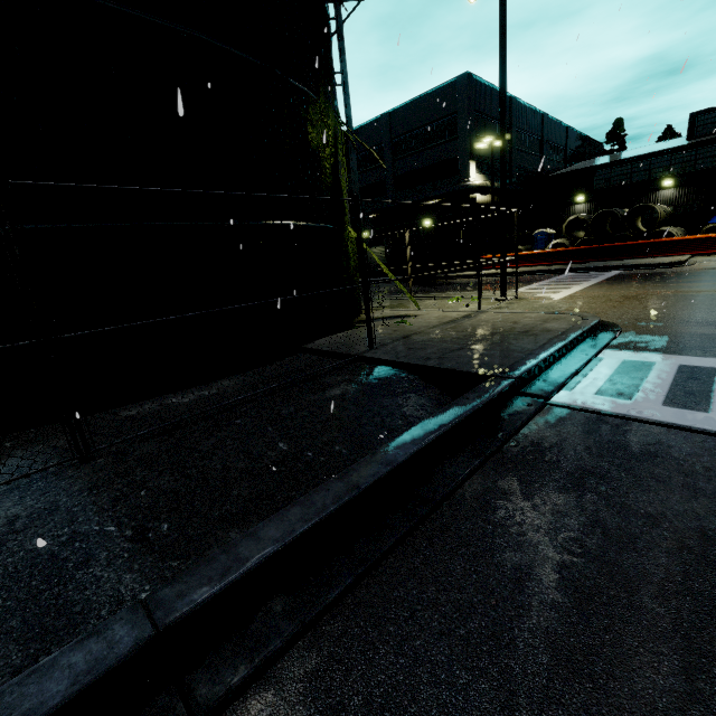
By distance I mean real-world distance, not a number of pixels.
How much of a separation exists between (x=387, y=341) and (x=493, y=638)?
638 centimetres

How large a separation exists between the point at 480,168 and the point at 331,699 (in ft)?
117

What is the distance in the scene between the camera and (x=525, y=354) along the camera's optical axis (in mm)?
6035

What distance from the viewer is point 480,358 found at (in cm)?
607

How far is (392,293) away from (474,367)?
16.6 meters

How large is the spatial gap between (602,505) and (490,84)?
37.5 m

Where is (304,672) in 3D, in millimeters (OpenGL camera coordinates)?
(-281, -1667, -1895)

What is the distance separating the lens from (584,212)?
107ft

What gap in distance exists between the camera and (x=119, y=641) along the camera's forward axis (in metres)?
1.87

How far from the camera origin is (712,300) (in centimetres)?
985

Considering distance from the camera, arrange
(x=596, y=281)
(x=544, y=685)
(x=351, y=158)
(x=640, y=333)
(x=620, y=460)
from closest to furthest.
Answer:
(x=544, y=685), (x=620, y=460), (x=640, y=333), (x=351, y=158), (x=596, y=281)

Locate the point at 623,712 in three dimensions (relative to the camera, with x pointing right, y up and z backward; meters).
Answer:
(1.19, -1.58, -1.60)

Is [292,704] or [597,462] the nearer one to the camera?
[292,704]

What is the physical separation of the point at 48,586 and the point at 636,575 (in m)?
4.06

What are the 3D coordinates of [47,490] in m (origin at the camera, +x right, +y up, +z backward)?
(-3.24, -1.38, -3.73)

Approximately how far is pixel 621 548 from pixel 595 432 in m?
1.74

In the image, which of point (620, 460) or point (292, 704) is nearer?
point (292, 704)

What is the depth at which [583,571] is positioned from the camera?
2.29 m

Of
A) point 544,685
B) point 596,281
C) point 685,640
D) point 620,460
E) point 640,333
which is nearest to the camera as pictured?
point 544,685

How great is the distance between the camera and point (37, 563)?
2.82 metres

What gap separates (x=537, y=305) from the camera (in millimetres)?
11305

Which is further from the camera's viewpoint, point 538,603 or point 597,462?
point 597,462

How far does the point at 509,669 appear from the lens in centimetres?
181
